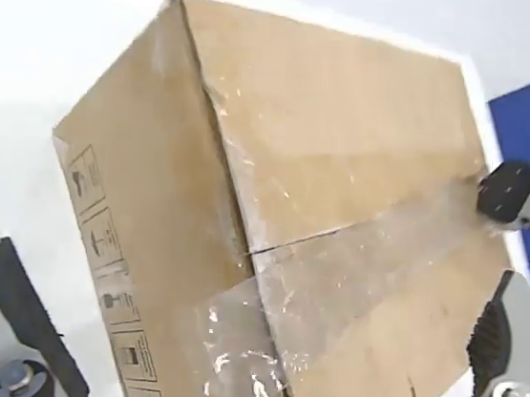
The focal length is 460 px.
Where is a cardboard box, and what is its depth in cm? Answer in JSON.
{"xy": [296, 264], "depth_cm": 21.8}
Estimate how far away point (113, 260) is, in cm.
28.1
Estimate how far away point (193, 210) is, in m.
0.21
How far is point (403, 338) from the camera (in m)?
0.27
